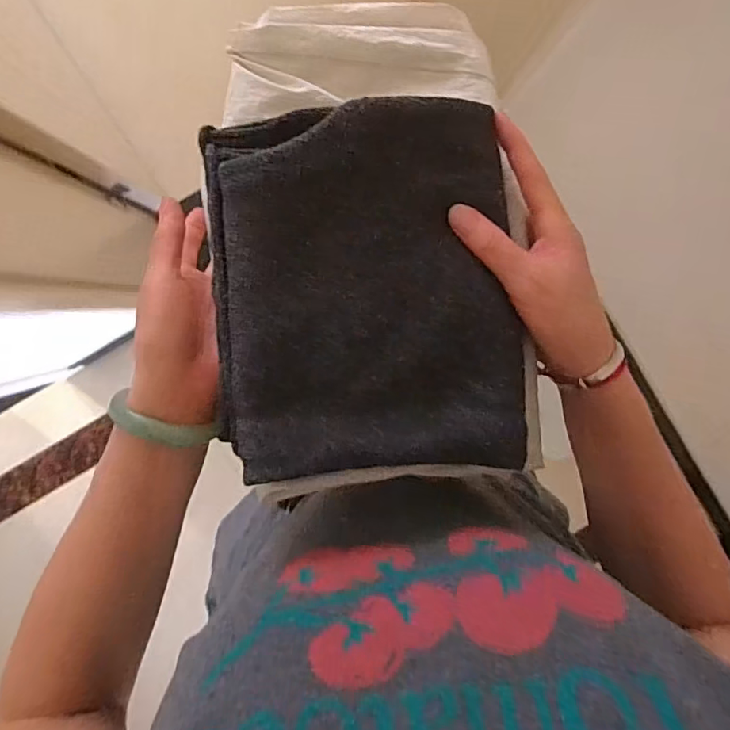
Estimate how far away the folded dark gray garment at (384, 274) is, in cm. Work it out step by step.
Edges: (365, 98), (365, 474)
Physical span: about 22.1 cm
Span in the image = 474 - 98 = 376 px
Focal length: about 540 px
Depth = focal length * physical span / span in the image = 540 * 22.1 / 376 = 31.7 cm
